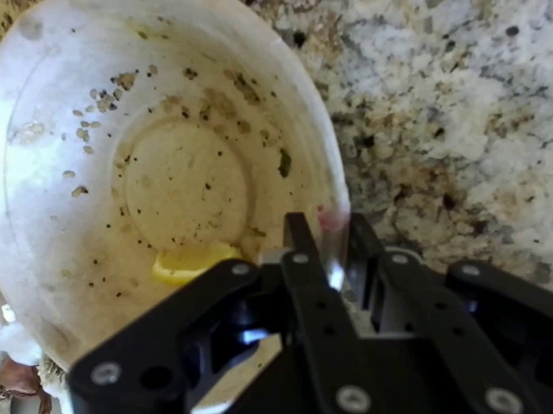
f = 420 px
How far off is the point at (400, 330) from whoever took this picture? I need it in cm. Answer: about 10.7 cm
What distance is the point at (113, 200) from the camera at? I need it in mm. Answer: about 235 mm
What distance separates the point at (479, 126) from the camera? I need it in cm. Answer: about 19.5 cm
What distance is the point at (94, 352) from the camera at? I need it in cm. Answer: about 8.6 cm
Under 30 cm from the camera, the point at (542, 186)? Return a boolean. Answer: true
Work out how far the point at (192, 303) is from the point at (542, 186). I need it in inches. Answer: about 6.5 in
